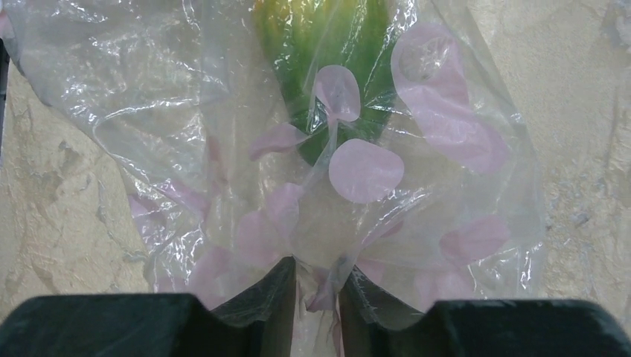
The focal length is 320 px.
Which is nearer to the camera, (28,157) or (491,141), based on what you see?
(491,141)

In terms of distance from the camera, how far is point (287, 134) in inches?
6.70

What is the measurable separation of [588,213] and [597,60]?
0.082 m

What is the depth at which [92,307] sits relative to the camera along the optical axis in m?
0.033

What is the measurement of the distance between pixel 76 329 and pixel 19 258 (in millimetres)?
240

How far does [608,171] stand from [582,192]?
0.017 m

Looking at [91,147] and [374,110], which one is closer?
[374,110]

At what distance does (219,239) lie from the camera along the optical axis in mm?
180

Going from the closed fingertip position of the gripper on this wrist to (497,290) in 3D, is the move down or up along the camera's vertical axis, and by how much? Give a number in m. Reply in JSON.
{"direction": "down", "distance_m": 0.023}

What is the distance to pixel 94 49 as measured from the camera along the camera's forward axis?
191 mm

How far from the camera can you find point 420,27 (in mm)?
170

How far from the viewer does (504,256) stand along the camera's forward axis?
0.176m

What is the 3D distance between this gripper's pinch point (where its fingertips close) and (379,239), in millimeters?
43

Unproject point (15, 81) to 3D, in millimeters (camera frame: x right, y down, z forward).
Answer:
(-193, -64, 201)

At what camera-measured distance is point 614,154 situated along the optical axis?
0.560ft

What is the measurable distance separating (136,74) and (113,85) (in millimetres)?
16

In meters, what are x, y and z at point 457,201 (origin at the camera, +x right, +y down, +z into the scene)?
(0.074, 0.010, 0.175)

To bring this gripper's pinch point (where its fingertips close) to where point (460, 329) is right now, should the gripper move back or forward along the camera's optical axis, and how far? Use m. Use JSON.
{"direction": "back", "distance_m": 0.109}

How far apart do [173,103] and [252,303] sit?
14.4 cm

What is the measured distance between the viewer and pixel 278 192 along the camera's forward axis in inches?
6.64

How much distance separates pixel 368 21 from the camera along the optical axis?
0.544ft

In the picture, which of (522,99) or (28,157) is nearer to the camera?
(522,99)

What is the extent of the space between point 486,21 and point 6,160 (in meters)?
0.301

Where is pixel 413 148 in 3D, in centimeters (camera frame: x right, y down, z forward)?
(5.0, -1.9, 17.4)

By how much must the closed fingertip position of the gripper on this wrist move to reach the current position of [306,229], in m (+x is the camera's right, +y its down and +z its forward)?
(-0.005, -0.013, 0.014)
